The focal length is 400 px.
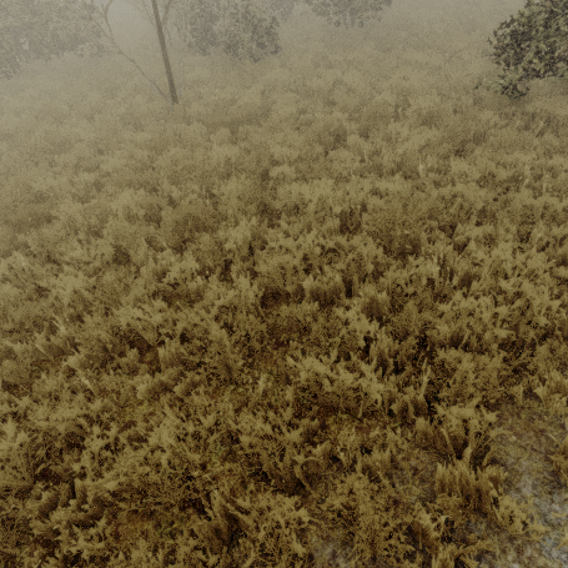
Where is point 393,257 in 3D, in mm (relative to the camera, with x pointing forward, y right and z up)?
(5432, 1494, 372)

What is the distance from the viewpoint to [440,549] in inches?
99.3

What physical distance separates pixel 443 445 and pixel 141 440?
8.90ft

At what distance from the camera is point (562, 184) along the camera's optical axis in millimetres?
5598

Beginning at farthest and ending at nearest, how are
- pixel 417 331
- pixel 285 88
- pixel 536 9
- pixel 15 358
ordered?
pixel 285 88
pixel 536 9
pixel 15 358
pixel 417 331

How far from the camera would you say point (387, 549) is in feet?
9.55

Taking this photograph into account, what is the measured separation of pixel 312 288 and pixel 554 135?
247 inches

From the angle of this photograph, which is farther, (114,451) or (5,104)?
(5,104)

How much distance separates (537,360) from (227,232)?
3.84m

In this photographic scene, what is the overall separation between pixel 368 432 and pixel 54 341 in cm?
347

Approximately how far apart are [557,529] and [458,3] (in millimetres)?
20336

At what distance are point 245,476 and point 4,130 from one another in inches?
423

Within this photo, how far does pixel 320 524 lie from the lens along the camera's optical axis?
3119 mm

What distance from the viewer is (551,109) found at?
295 inches

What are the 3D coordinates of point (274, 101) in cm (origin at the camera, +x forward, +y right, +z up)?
(1036, -27, 486)

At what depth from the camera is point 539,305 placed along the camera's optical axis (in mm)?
3973

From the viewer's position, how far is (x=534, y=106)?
7.63 meters

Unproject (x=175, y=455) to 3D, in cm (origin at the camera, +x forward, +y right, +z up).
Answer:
(340, -91, -141)

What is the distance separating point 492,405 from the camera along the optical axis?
3735 mm

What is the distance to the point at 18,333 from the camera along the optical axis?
16.0 feet

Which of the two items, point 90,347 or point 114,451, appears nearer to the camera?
point 114,451

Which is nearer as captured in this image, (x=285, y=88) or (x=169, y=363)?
(x=169, y=363)

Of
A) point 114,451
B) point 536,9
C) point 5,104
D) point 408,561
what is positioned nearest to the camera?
point 408,561
